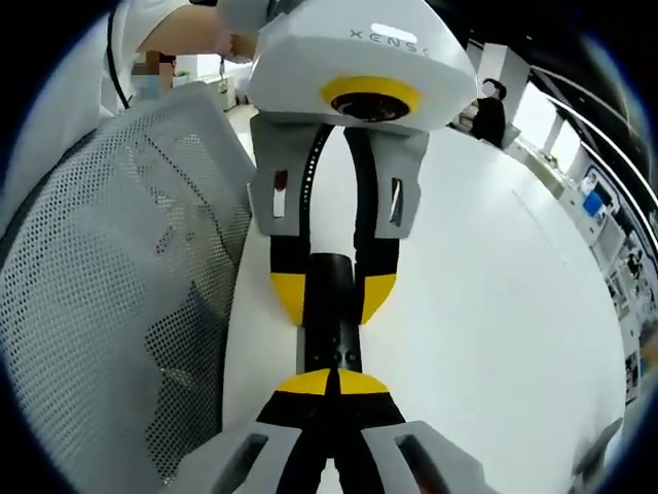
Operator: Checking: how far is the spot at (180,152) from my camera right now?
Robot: 6.6 inches
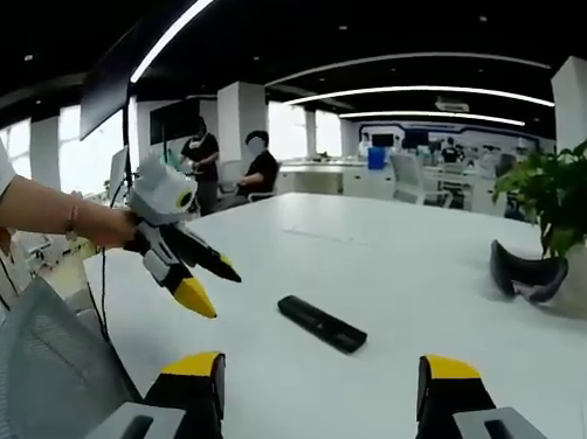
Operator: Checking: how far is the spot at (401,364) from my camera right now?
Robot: 9.2 inches
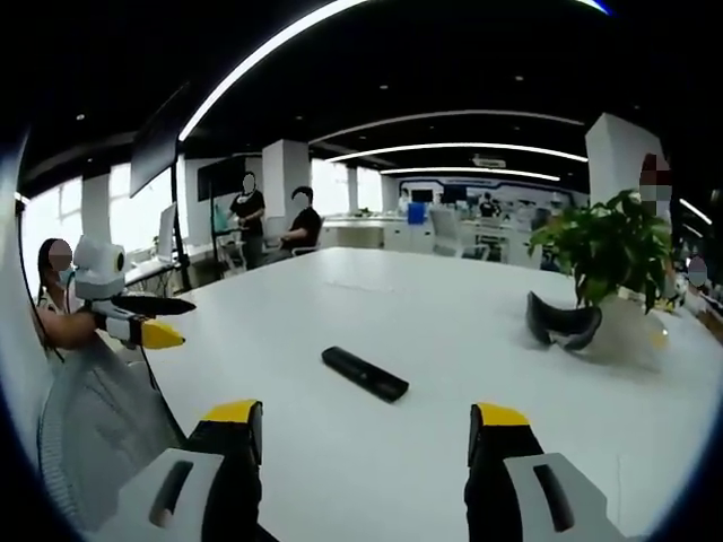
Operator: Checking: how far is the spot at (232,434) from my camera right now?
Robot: 2.8 inches
